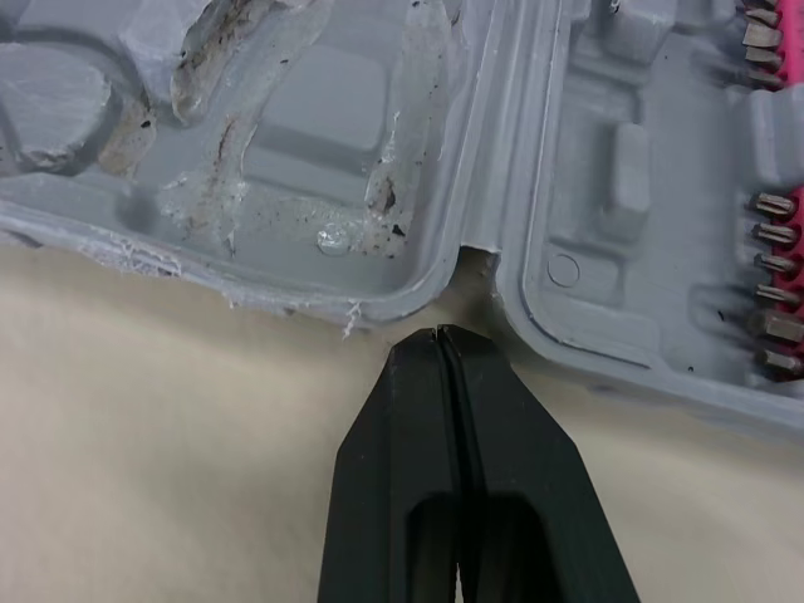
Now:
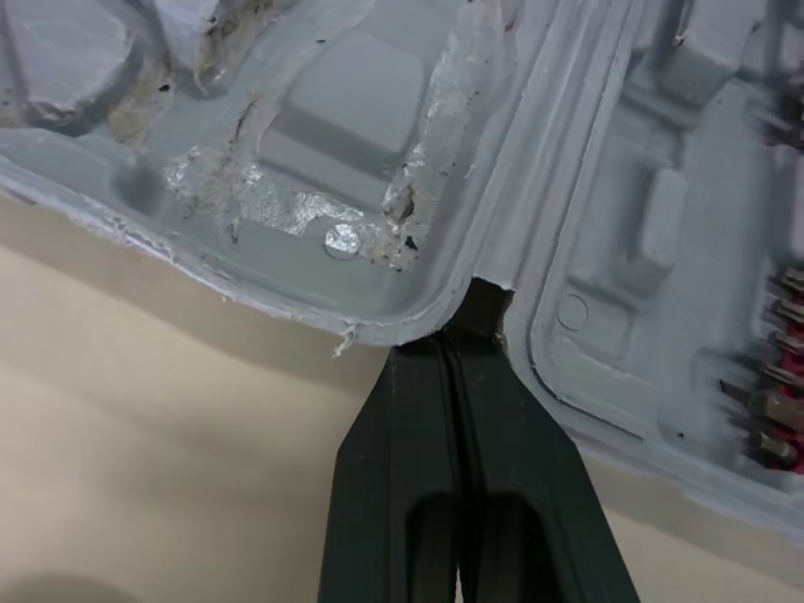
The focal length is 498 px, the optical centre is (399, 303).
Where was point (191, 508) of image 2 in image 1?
out of view
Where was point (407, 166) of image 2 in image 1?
moved
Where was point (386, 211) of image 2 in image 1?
moved
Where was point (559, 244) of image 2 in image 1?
moved
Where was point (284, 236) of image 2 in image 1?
moved
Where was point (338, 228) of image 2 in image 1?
moved
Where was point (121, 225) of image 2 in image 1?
moved
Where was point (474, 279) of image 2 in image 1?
moved
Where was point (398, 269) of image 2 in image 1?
moved
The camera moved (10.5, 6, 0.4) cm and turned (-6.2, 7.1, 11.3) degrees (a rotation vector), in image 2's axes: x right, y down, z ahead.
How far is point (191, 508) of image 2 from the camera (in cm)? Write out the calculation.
Same point in image 1: out of view, so can't triangulate
Estimated depth: about 9.4 cm
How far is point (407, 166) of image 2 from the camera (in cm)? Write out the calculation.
Same point in image 1: it moved, so can't triangulate
Estimated depth: about 10.5 cm
